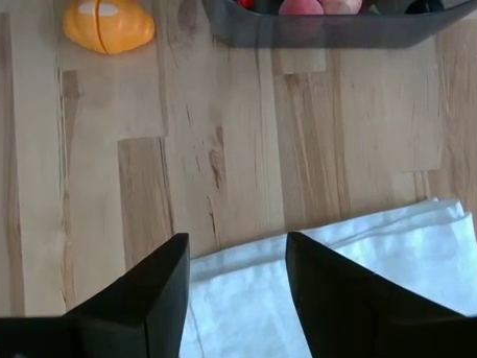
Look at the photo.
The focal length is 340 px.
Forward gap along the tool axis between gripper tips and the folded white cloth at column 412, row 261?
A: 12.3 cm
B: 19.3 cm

A: 12.3 cm

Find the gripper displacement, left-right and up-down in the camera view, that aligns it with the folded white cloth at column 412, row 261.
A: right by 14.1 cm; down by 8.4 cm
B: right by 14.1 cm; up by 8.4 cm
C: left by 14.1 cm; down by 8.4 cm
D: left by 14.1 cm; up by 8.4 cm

A: right by 14.1 cm; down by 8.4 cm

